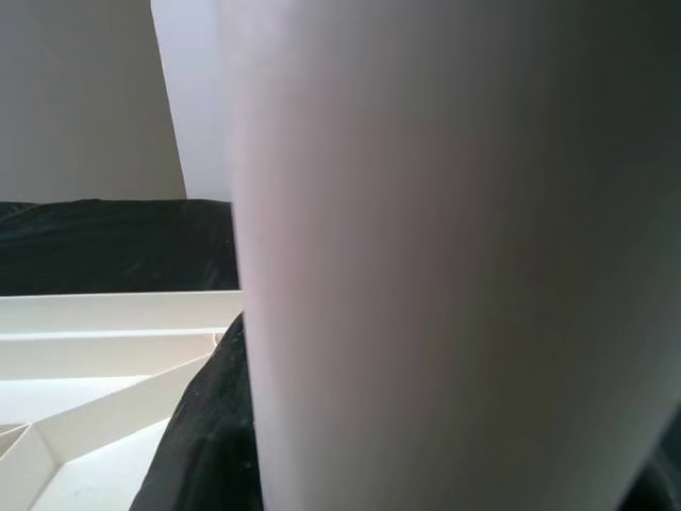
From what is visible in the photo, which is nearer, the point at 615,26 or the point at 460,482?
the point at 615,26

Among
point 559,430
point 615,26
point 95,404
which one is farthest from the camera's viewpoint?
point 95,404

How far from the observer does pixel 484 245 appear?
61 mm

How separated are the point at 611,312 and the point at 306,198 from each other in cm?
4.8

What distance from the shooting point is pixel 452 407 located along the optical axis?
0.07m

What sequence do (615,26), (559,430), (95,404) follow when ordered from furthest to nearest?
(95,404) > (559,430) > (615,26)

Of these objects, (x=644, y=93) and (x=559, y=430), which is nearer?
(x=644, y=93)

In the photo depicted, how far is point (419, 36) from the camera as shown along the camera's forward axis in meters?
0.05

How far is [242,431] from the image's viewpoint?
2.65 inches

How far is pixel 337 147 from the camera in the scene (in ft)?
0.18

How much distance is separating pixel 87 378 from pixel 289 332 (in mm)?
260

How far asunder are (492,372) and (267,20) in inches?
2.55

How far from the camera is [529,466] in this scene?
0.07 metres

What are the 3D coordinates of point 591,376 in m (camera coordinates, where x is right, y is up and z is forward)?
(0.038, -0.019, 0.066)

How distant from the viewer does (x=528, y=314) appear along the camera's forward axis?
60mm

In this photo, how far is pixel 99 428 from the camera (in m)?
0.22

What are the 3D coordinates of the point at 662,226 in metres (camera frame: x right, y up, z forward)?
(0.042, 0.003, 0.056)

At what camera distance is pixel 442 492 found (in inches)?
2.95

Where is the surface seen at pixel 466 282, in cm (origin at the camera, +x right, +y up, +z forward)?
(1.8, -0.5, 6.2)

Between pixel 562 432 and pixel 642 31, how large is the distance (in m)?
0.06

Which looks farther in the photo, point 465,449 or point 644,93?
point 465,449

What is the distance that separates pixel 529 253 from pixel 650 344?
2.8 centimetres

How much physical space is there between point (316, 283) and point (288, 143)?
0.86 inches
